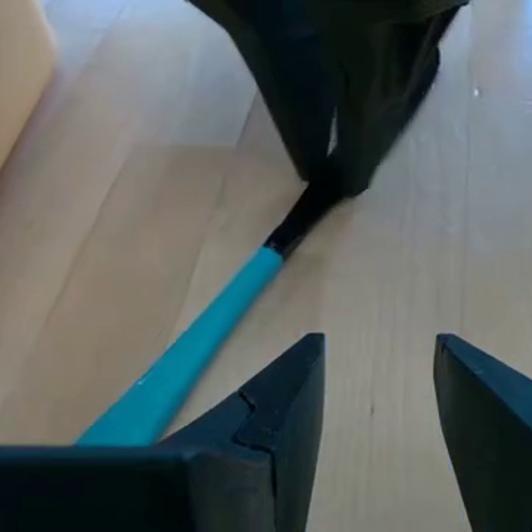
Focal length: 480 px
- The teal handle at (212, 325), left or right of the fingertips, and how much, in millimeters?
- That's 51 mm to the left.
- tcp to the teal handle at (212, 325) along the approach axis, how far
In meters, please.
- The teal handle at (212, 325) is 0.045 m ahead.
